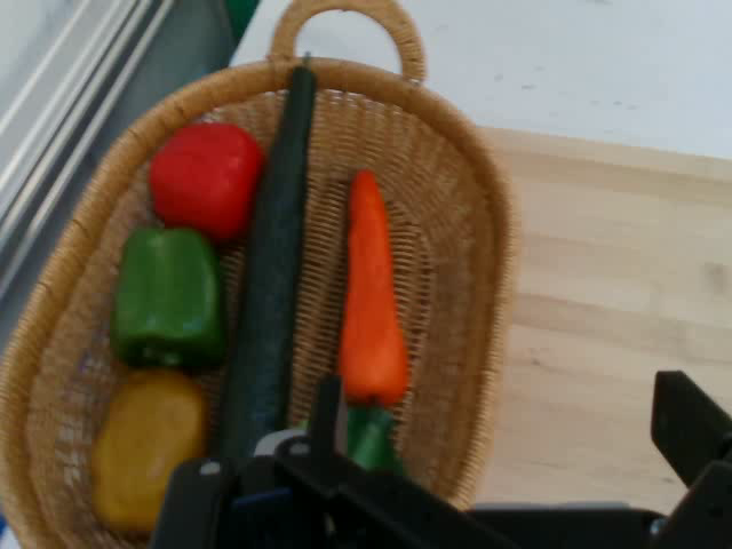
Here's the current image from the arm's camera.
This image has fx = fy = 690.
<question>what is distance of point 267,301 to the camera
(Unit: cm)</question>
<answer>41.1 cm</answer>
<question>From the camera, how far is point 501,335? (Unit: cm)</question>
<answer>37.4 cm</answer>
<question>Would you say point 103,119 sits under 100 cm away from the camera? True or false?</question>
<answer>True</answer>
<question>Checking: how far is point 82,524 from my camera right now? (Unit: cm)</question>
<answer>37.4 cm</answer>
